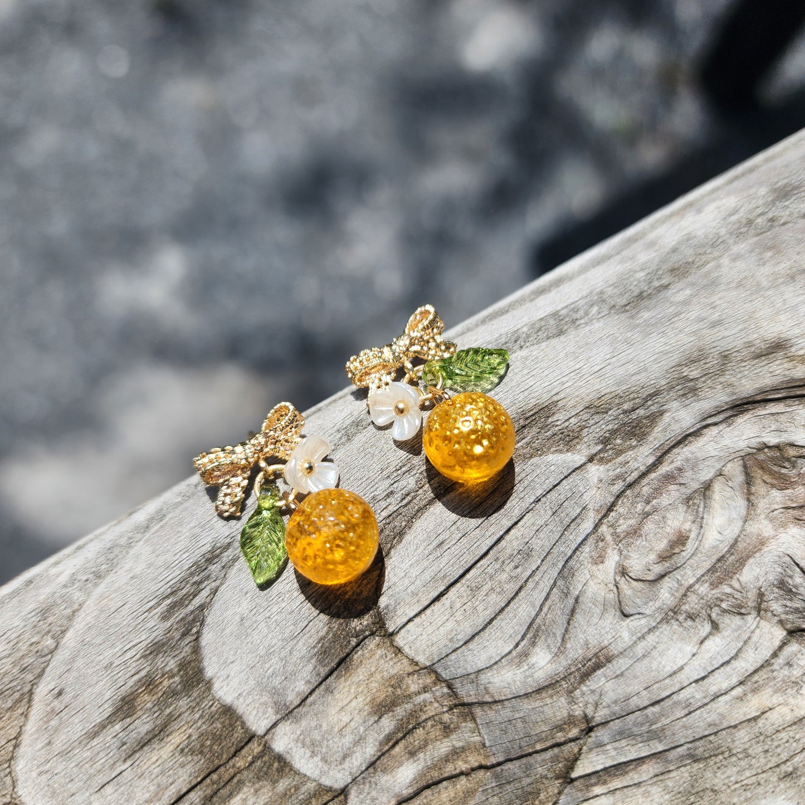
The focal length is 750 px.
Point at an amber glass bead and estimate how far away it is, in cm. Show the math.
Position in the image: (332, 536)
Edge pixels: (311, 580), (352, 492)
Size in pixels = √((352 - 311)² + (580 - 492)²) = 97 px
True size ≈ 1.1 cm
Depth = focal length × true size / size in pixels = 750 × 1.1 / 97 = 8.5 cm
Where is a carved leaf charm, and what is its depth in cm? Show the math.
Position in the image: (265, 538)
Edge pixels: (263, 586), (267, 484)
Size in pixels = √((267 - 263)² + (586 - 484)²) = 102 px
True size ≈ 1.3 cm
Depth = focal length × true size / size in pixels = 750 × 1.3 / 102 = 9.6 cm
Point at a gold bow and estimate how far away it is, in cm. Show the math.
Position in the image: (248, 455)
Edge pixels: (215, 500), (298, 412)
Size in pixels = √((298 - 215)² + (500 - 412)²) = 121 px
True size ≈ 1.6 cm
Depth = focal length × true size / size in pixels = 750 × 1.6 / 121 = 9.9 cm
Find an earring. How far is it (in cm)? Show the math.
Position in the image: (312, 520)
Edge pixels: (240, 443), (356, 576)
Size in pixels = √((356 - 240)² + (576 - 443)²) = 176 px
True size ≈ 2.2 cm
Depth = focal length × true size / size in pixels = 750 × 2.2 / 176 = 9.4 cm
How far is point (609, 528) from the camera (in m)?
0.091
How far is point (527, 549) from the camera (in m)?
0.091
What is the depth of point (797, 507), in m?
0.087
